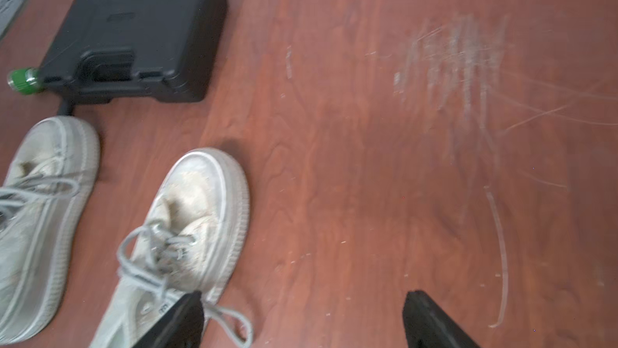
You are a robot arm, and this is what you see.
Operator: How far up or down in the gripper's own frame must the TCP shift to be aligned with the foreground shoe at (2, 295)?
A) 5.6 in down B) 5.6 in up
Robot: A) 5.6 in down
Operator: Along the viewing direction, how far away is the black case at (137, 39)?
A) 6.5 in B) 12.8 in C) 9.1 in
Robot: B) 12.8 in
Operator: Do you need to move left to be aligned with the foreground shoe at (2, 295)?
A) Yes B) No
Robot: A) Yes
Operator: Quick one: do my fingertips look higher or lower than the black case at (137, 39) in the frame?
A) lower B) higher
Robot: A) lower
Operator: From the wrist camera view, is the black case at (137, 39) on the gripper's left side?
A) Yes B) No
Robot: A) Yes
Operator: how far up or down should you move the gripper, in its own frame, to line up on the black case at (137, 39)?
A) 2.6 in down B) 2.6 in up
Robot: B) 2.6 in up
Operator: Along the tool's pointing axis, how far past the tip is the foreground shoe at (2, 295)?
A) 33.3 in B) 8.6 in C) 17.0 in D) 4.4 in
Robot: D) 4.4 in
